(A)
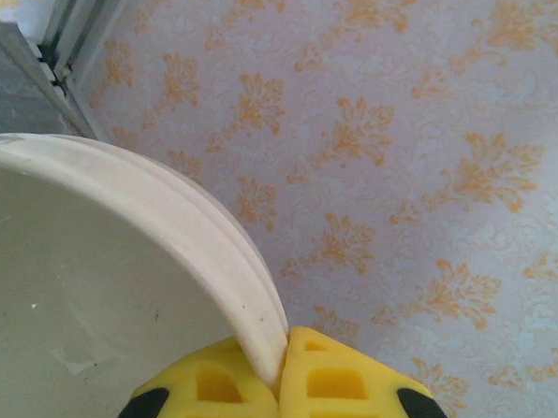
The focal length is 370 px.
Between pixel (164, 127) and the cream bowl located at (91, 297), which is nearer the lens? the cream bowl located at (91, 297)
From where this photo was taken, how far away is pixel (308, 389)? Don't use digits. sixty-seven millimetres
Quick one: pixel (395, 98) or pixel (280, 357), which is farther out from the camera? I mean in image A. pixel (395, 98)
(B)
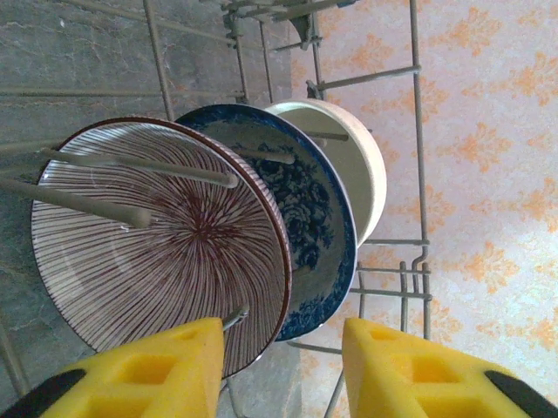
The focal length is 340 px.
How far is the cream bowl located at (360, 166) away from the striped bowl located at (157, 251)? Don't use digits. one hundred thirty millimetres
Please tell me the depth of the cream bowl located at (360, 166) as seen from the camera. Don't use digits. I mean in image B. two hundred fifteen millimetres
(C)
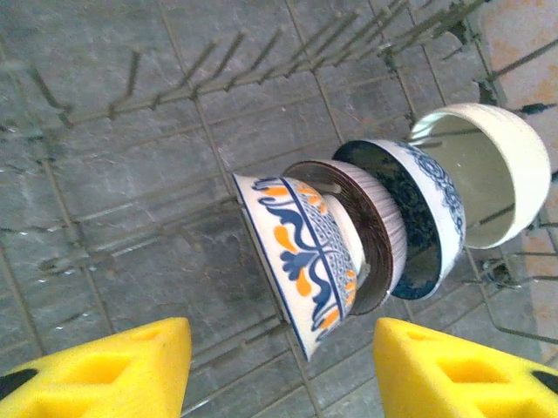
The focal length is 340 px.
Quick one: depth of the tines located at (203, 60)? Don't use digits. three hundred two millimetres
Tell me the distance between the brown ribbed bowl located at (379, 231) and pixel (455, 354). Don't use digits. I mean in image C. one hundred twenty-seven millimetres
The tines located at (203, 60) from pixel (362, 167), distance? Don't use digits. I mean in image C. one hundred seventy-seven millimetres
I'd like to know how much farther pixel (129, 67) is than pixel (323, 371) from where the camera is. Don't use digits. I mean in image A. three hundred nineteen millimetres
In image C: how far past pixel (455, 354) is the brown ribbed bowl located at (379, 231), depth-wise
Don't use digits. one hundred twenty-five millimetres
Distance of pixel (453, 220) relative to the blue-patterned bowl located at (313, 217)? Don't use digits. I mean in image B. three hundred twenty-four millimetres
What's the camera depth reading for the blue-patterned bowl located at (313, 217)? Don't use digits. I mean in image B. one hundred sixty-one millimetres
